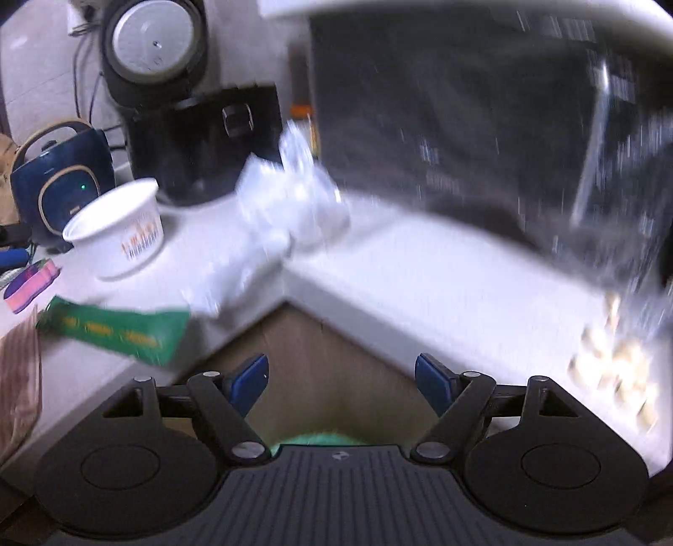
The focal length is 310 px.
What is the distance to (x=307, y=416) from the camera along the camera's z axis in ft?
1.710

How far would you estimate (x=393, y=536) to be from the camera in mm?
35

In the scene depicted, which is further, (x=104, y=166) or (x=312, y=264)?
(x=104, y=166)

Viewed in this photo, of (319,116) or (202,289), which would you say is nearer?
(202,289)

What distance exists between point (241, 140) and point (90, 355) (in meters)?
0.367

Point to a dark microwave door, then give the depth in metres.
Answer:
(483,126), 0.254 metres

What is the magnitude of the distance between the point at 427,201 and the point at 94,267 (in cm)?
42.6

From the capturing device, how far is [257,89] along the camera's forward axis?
0.416m

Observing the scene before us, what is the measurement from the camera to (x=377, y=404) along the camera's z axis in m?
0.385

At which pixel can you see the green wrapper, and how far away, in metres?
(120, 332), 0.223 metres

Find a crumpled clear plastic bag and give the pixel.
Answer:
(290, 197)

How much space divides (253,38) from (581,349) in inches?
31.04

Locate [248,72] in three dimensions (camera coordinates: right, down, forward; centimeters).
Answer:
(-21.4, -49.7, 58.8)

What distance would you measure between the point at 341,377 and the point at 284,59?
604 millimetres

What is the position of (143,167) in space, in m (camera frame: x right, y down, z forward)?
(-0.344, -0.206, 0.444)

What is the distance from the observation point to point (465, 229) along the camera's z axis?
359mm

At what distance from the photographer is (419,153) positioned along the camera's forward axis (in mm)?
328

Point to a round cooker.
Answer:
(154, 42)

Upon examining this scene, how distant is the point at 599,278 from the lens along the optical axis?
0.251 metres

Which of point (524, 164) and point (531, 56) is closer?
point (531, 56)

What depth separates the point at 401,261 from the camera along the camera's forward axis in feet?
1.051
